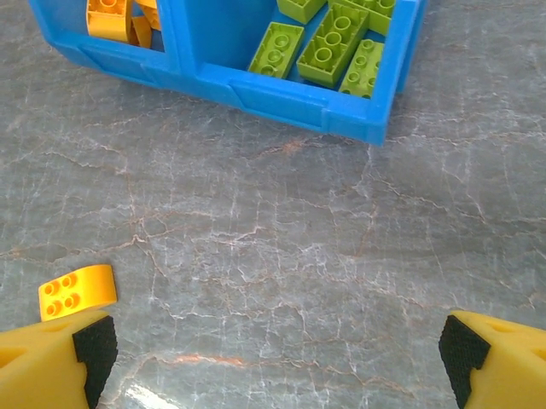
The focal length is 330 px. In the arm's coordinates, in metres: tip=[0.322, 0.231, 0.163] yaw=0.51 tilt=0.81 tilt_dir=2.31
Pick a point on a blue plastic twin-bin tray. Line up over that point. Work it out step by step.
Blue plastic twin-bin tray: pixel (211, 37)
Where the gripper would land: (328, 320)
Offset right in the image ≈ -0.066 m
Offset up in the image ≈ 0.193 m
Image right, in the arm's axes = (cos(yaw), sin(yaw)) = (cos(0.51), sin(0.51)) = (0.873, 0.488)
Image up, in the arm's axes = (-sin(yaw), cos(yaw)) = (-0.488, 0.873)
Move = offset right × image right + offset up × image up = -0.066 × (0.873, 0.488) + 0.193 × (-0.488, 0.873) = (-0.152, 0.136) m
Goal = tip + move = (0.322, 0.231) + (-0.152, 0.136) = (0.170, 0.367) m
Length of the move = √((-0.152)² + 0.136²) = 0.204 m
Lined up before the move (within 0.02 m)? 0.204 ≥ 0.02, so no
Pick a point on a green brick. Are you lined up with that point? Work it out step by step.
Green brick: pixel (359, 81)
Where the gripper would land: (328, 320)
Offset right in the image ≈ 0.036 m
Offset up in the image ≈ 0.176 m
Image right, in the arm's axes = (cos(yaw), sin(yaw)) = (cos(0.51), sin(0.51)) = (0.873, 0.488)
Image up, in the arm's axes = (-sin(yaw), cos(yaw)) = (-0.488, 0.873)
Move = offset right × image right + offset up × image up = 0.036 × (0.873, 0.488) + 0.176 × (-0.488, 0.873) = (-0.054, 0.171) m
Goal = tip + move = (0.322, 0.231) + (-0.054, 0.171) = (0.268, 0.402) m
Length of the move = √((-0.054)² + 0.171²) = 0.179 m
Lined up (within 0.02 m)? 0.179 ≥ 0.02, so no
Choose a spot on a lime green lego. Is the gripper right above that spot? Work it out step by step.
Lime green lego: pixel (279, 46)
Where the gripper would land: (328, 320)
Offset right in the image ≈ -0.027 m
Offset up in the image ≈ 0.219 m
Image right, in the arm's axes = (cos(yaw), sin(yaw)) = (cos(0.51), sin(0.51)) = (0.873, 0.488)
Image up, in the arm's axes = (-sin(yaw), cos(yaw)) = (-0.488, 0.873)
Move = offset right × image right + offset up × image up = -0.027 × (0.873, 0.488) + 0.219 × (-0.488, 0.873) = (-0.130, 0.178) m
Goal = tip + move = (0.322, 0.231) + (-0.130, 0.178) = (0.192, 0.409) m
Length of the move = √((-0.130)² + 0.178²) = 0.220 m
Lined up (within 0.02 m)? 0.220 ≥ 0.02, so no
